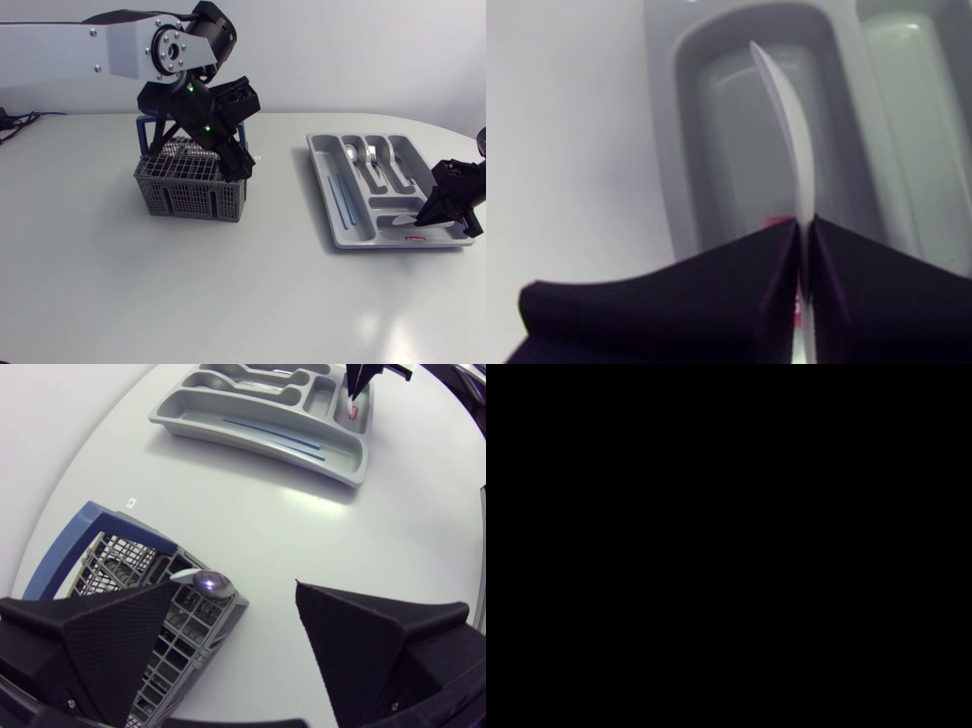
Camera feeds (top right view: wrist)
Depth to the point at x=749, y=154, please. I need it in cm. 15.9cm
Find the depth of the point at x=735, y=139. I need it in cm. 16.1cm
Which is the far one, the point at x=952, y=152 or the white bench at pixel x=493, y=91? the white bench at pixel x=493, y=91
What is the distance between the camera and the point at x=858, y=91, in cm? 12.1cm
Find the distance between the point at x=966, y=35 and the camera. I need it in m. 0.121m
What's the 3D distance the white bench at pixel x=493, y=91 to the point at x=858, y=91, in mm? 194mm
